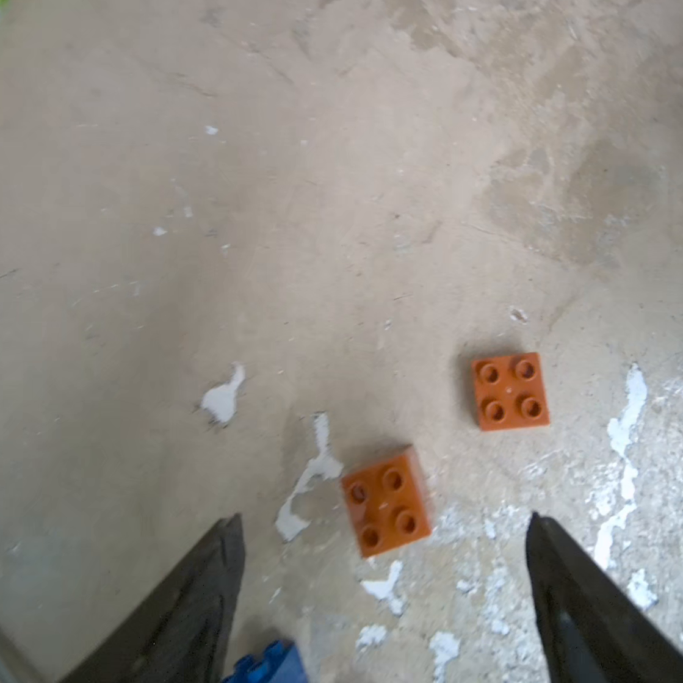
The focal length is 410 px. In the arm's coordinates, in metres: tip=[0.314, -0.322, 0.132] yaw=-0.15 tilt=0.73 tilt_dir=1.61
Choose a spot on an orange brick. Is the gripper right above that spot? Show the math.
Orange brick: pixel (386, 502)
Spot straight below the gripper: (422, 488)
Gap right in the image ~ -0.015 m
Gap up in the image ~ -0.005 m
Image right, in the arm's axes = (cos(yaw), sin(yaw)) = (cos(-0.15), sin(-0.15)) = (0.989, -0.149)
Image up, in the arm's axes = (-sin(yaw), cos(yaw)) = (0.149, 0.989)
Move = gap right * image right + gap up * image up = -0.015 * (0.989, -0.149) + (-0.005) * (0.149, 0.989) = (-0.016, -0.003) m
Goal = tip + move = (0.314, -0.322) + (-0.016, -0.003) = (0.298, -0.325) m
Length of the move = sqrt((-0.016)**2 + (-0.003)**2) = 0.016 m
Lined up (within 0.02 m)? 0.016 < 0.02, so yes
